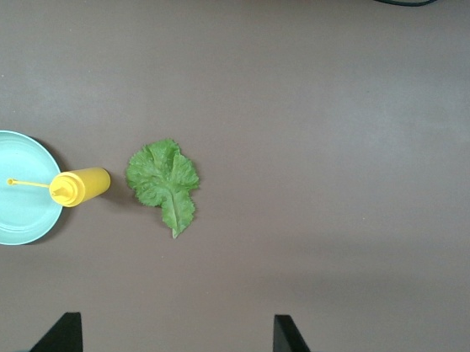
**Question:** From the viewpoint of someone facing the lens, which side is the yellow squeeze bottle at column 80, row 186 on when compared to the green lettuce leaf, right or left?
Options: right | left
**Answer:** right

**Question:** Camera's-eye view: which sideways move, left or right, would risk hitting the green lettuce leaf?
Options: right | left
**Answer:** left

